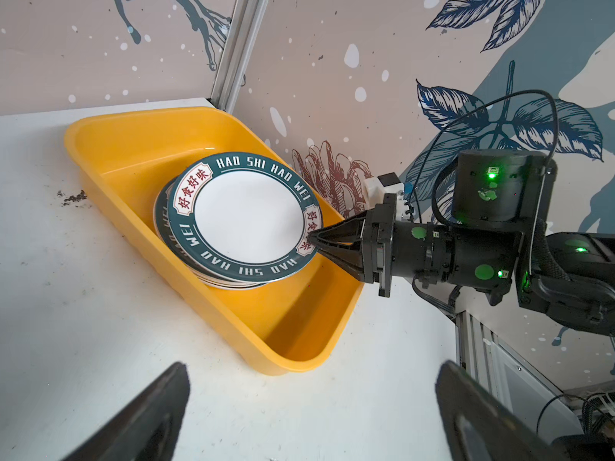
Work out how far the spot at (16, 34) is from the camera's viewpoint. Answer in m. 0.30 m.
Work out how far the spot at (141, 169) is from the camera's viewpoint. Answer in m. 0.36 m.
Work out how far the spot at (52, 174) is from the camera's viewpoint. Answer in m. 0.30 m.
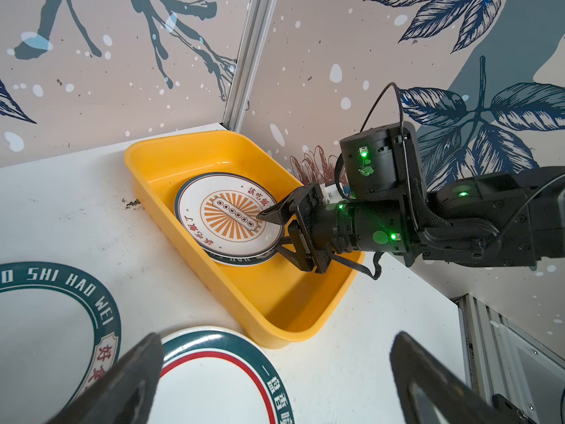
Work out how far the spot at (0, 257) is from the camera's viewpoint. Answer in m. 0.25 m.
Work out how far the spot at (26, 259) is from the camera's viewpoint. Answer in m. 0.26 m.
Work out how far the spot at (264, 74) is from the camera's viewpoint. Answer in m. 0.60 m.
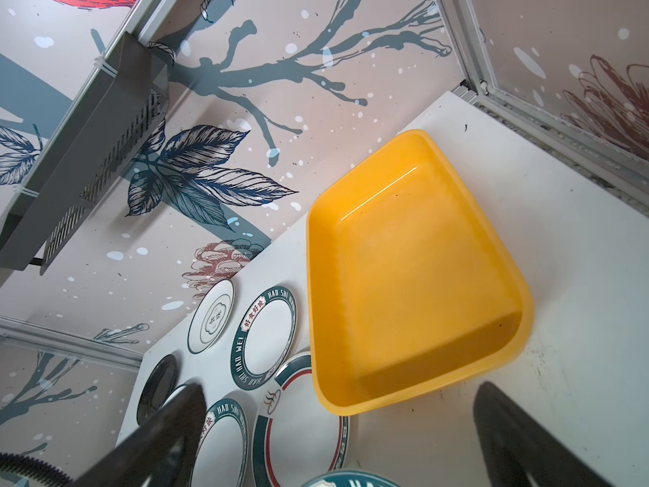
Work out how far the spot at (207, 213) is from the camera's viewpoint. Answer in m. 0.66 m.
Work out how far the spot at (136, 256) is from the camera's viewpoint. Answer in m. 0.71 m.
Work out how far the spot at (291, 136) is from the camera's viewpoint. Answer in m. 0.57 m.
